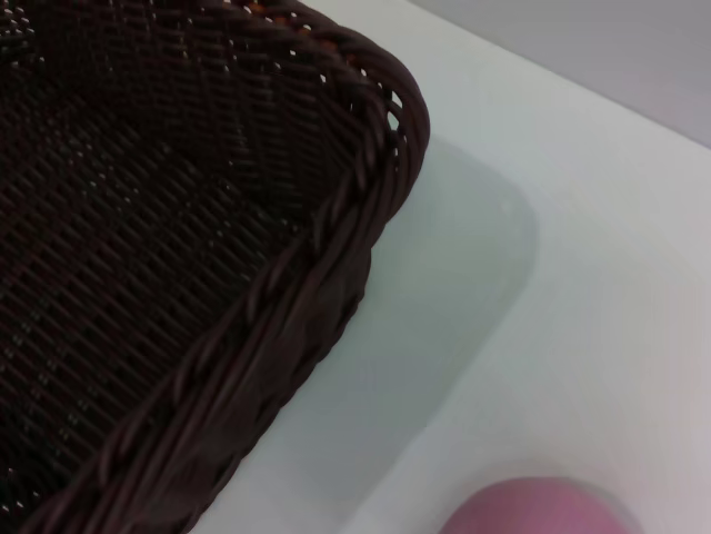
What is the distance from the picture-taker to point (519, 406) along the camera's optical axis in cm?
23.8

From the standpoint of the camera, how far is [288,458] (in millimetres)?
242

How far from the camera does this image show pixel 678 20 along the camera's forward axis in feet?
0.780

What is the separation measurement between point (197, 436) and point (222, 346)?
2.2 cm

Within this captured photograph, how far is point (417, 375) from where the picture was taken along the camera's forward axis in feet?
0.820

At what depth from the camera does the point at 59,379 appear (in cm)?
26.3

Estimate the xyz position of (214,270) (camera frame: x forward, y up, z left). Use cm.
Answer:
(27.9, -0.1, 6.1)

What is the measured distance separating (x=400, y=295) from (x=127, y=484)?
0.142 m

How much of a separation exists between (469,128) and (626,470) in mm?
156

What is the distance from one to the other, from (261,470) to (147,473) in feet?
0.319

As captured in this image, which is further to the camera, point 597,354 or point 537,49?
point 537,49

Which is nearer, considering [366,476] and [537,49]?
[366,476]

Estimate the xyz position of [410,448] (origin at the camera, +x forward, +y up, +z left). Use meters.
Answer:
(0.237, -0.063, -0.017)

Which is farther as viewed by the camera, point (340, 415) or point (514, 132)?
point (514, 132)

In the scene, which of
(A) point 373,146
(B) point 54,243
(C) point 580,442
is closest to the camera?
(A) point 373,146

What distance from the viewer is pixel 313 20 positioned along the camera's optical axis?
0.673 ft

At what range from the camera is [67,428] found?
0.251 m

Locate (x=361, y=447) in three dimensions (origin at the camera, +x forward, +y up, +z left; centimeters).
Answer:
(24.0, -6.4, 0.1)

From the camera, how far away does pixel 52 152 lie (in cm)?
32.1

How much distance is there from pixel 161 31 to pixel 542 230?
164 millimetres

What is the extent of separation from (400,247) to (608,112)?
0.108 meters

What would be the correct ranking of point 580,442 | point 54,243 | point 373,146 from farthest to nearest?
point 54,243 > point 580,442 > point 373,146

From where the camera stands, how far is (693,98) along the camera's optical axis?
26.0 cm
